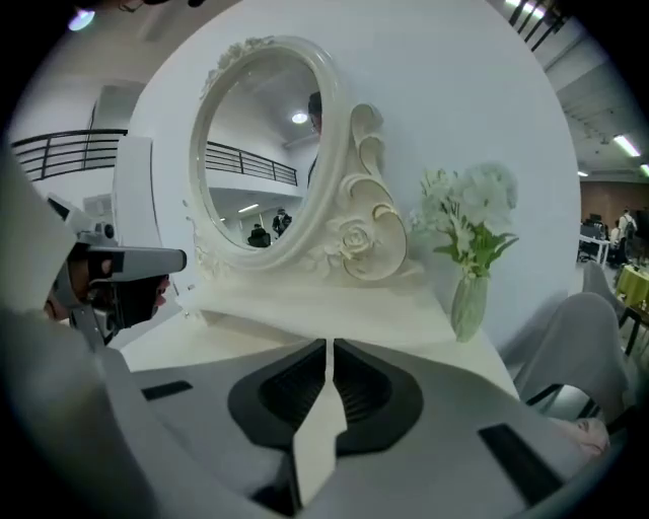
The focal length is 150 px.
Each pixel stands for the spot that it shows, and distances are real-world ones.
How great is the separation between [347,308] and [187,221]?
0.611 m

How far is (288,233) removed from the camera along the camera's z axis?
0.293 metres

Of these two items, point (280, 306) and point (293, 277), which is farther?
point (293, 277)

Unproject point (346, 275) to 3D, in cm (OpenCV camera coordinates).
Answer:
(3.8, 2.6, 28.8)

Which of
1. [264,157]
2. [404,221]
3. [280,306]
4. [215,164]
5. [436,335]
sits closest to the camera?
[436,335]

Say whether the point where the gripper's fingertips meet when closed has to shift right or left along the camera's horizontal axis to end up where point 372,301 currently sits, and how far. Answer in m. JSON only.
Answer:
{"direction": "right", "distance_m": 0.083}

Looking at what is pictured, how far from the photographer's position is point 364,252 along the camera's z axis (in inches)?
9.79

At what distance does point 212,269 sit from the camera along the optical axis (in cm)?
44.5

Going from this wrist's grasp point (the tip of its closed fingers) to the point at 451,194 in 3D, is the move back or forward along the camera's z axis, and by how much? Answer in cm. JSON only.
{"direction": "forward", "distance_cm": 2.1}

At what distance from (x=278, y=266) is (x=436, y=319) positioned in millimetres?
310

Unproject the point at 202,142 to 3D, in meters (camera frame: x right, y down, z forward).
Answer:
(-0.414, -0.399, 0.348)

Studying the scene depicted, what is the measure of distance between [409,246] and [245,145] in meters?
5.000

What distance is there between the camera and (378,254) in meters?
0.253

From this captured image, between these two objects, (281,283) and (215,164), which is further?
(215,164)

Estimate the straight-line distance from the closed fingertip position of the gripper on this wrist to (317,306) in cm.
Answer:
15.6

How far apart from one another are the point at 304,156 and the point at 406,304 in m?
5.308

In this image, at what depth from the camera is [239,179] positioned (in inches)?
134.45

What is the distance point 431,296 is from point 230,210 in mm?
4891

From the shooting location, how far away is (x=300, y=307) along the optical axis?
267mm

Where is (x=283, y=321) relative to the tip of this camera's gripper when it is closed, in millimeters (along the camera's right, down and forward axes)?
(-60, 41, 120)

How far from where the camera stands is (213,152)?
2.779 metres

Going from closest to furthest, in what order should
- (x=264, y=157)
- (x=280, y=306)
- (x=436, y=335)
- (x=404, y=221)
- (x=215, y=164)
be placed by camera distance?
(x=436, y=335) → (x=404, y=221) → (x=280, y=306) → (x=215, y=164) → (x=264, y=157)

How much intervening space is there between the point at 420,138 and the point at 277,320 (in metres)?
0.386

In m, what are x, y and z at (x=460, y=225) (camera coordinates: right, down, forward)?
(0.135, -0.037, 0.123)

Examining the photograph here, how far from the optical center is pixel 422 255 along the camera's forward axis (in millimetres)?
233

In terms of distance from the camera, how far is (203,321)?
1.241 ft

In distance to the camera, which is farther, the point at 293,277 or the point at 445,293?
the point at 293,277
